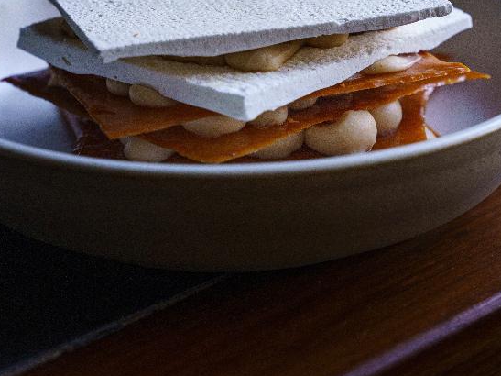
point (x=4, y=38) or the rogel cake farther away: point (x=4, y=38)
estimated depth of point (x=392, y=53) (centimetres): 41.1
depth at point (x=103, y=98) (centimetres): 40.6
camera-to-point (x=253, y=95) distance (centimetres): 37.5
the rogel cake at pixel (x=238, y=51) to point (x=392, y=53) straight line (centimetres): 4.2
